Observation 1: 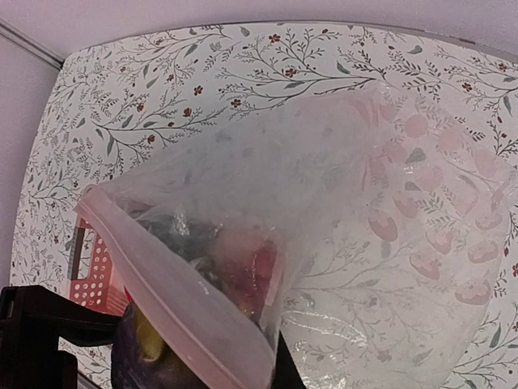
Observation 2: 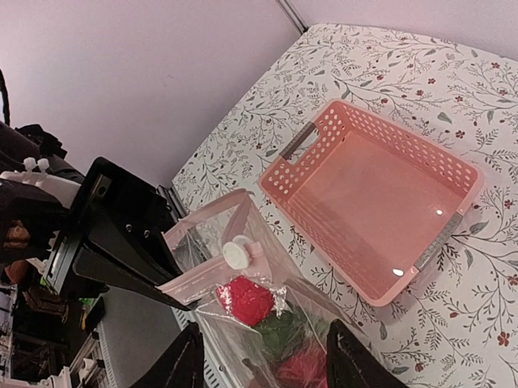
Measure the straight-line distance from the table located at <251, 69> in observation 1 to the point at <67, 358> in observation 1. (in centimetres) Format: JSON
{"answer_cm": 41.1}
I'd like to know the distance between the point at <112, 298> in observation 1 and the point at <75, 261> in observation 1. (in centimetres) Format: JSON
{"answer_cm": 9.6}
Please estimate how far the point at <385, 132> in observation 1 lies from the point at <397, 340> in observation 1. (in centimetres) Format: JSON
{"answer_cm": 24.6}
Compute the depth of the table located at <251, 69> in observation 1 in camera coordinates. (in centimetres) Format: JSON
{"answer_cm": 38.8}
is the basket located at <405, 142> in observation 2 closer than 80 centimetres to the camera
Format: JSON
{"answer": true}
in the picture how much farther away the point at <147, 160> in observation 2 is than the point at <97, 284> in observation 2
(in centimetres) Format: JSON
{"answer_cm": 64.1}
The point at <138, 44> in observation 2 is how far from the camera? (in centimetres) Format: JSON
{"answer_cm": 63.5}
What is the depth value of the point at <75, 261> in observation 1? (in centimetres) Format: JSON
{"answer_cm": 32.5}
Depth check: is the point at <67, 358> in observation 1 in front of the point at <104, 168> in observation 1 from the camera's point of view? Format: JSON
{"answer": true}
